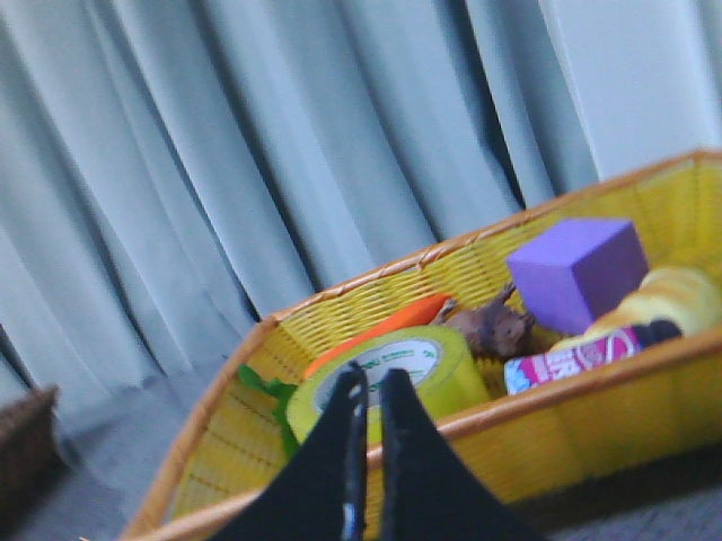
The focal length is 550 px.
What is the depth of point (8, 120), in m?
0.653
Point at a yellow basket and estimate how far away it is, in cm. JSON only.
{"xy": [607, 419], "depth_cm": 21.2}
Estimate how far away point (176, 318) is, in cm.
68.5
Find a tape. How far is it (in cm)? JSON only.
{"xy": [432, 352], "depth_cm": 32.6}
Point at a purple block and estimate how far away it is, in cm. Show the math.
Pixel: (572, 275)
Opposite edges: (526, 305), (636, 235)
Size in the image = √((636 - 526)² + (305 - 235)²) = 130 px
Real size ≈ 8.4 cm
Distance from the camera = focal length × real size / size in the image = 550 × 8.4 / 130 = 35.5 cm
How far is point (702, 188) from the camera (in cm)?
40.9
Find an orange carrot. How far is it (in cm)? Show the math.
Pixel: (422, 310)
Opposite edges: (313, 361), (445, 301)
Size in the image = √((445 - 313)² + (361 - 301)²) = 145 px
Real size ≈ 11.4 cm
Distance from the camera = focal length × real size / size in the image = 550 × 11.4 / 145 = 43.2 cm
